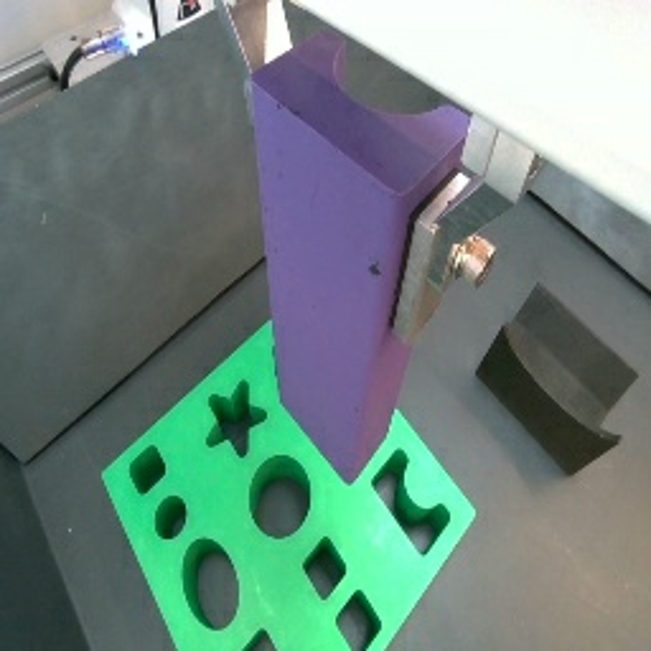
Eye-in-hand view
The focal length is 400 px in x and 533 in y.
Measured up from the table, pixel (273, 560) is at 4.9 centimeters.
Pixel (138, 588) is 0.0 centimeters above the table.
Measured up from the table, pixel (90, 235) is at 9.3 centimeters.
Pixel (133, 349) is 1.6 centimeters above the table.
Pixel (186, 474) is 4.9 centimeters above the table.
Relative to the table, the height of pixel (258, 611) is 4.9 centimeters.
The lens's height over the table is 38.5 centimeters.
